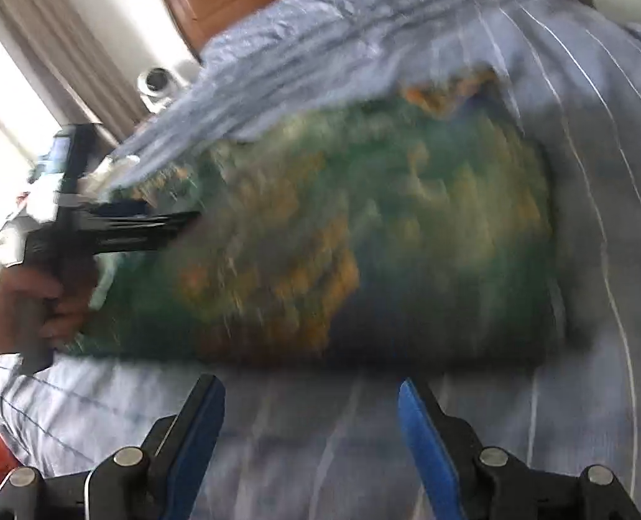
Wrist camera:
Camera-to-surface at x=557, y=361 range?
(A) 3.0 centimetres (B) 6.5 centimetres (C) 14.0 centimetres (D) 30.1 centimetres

C

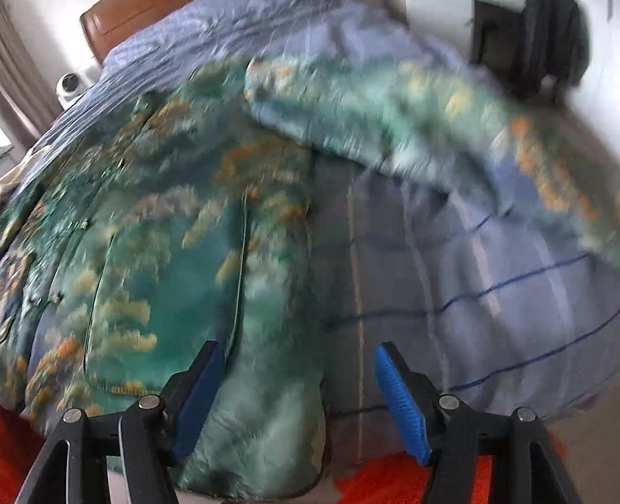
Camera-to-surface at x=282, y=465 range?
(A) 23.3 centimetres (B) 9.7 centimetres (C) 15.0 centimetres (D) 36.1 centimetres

B

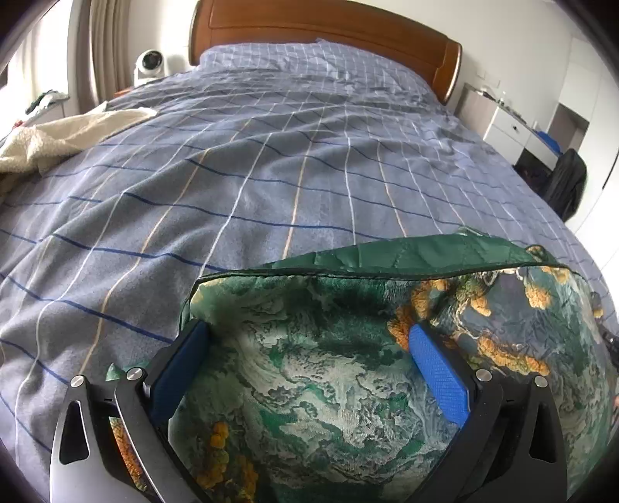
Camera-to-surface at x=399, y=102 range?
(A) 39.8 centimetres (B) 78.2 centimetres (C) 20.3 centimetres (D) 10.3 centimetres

B

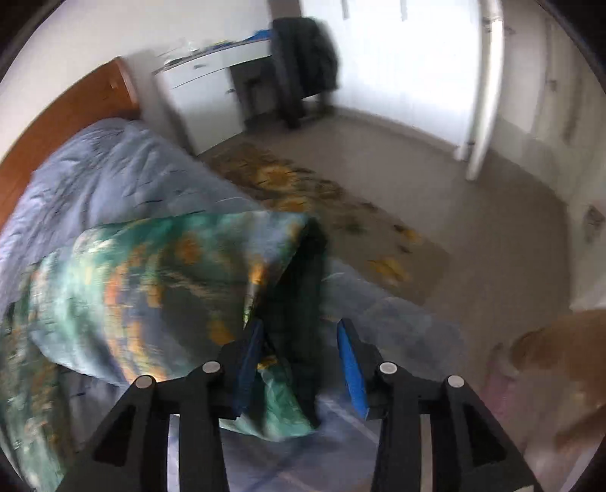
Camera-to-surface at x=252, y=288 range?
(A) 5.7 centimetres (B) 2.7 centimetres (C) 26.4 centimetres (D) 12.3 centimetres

D

